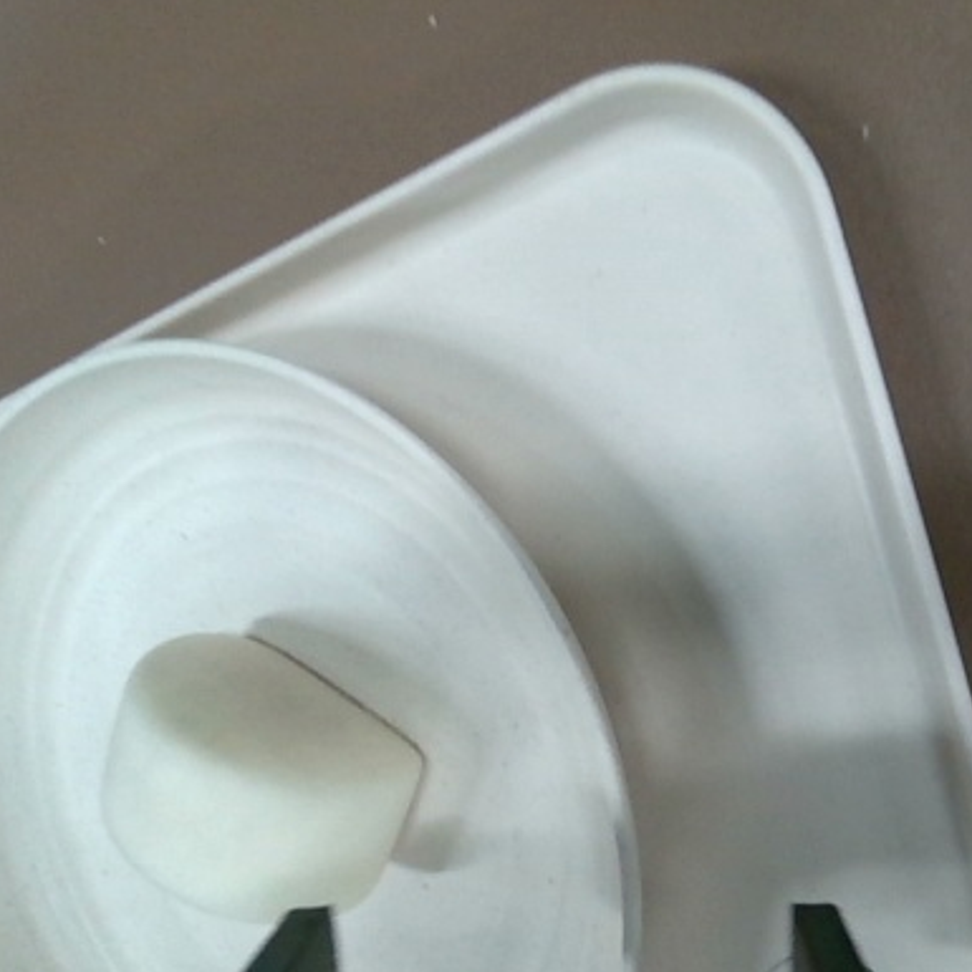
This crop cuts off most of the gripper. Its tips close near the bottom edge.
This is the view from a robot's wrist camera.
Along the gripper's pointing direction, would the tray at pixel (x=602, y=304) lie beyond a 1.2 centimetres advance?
yes
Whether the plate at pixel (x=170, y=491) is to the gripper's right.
no
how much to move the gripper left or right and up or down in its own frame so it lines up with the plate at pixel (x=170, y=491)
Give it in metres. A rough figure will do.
0.09 metres left / 0.07 metres up
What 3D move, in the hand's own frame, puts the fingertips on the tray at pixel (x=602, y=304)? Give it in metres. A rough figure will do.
0.01 metres right / 0.11 metres up / 0.02 metres forward
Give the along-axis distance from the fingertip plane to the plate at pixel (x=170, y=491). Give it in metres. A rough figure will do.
about 0.07 metres
